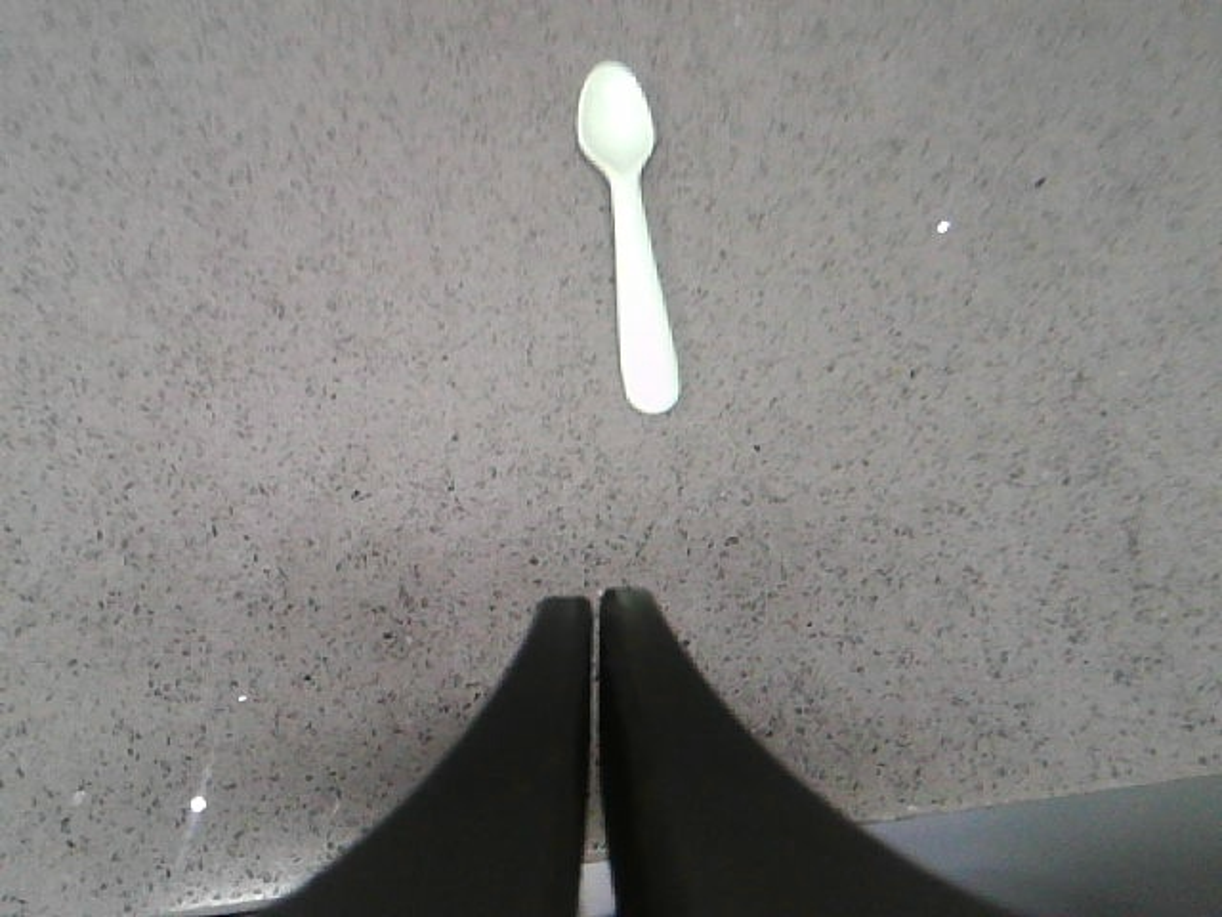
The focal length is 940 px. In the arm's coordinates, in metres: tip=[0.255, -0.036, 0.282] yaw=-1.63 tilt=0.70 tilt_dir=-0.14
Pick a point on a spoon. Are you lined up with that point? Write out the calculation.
Spoon: at (613, 109)
Where the gripper would land if lowered vertically: (531, 703)
Offset right in the picture ≈ 0.029 m
Offset up in the picture ≈ 0.238 m
Picture right, in the arm's axes = (cos(yaw), sin(yaw)) = (cos(-1.63), sin(-1.63)) = (-0.059, -0.998)
Picture up, in the arm's axes = (-sin(yaw), cos(yaw)) = (0.998, -0.059)
Move = offset right × picture right + offset up × picture up = 0.029 × (-0.059, -0.998) + 0.238 × (0.998, -0.059) = (0.236, -0.043) m
Target = tip + move = (0.255, -0.036) + (0.236, -0.043) = (0.491, -0.079) m
Length of the move = √(0.236² + (-0.043)²) = 0.240 m
Lined up (within 0.02 m)? 0.240 ≥ 0.02, so no
